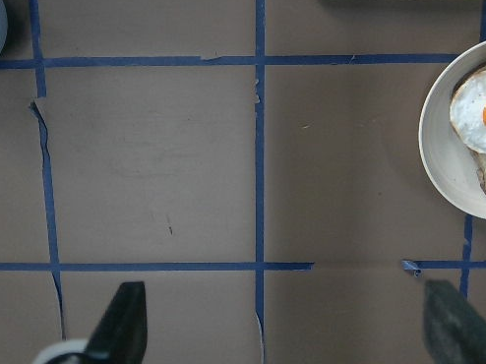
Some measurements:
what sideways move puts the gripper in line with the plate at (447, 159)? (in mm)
Just about 211mm to the right.
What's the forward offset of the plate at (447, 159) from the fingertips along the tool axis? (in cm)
The plate at (447, 159) is 34.4cm ahead.
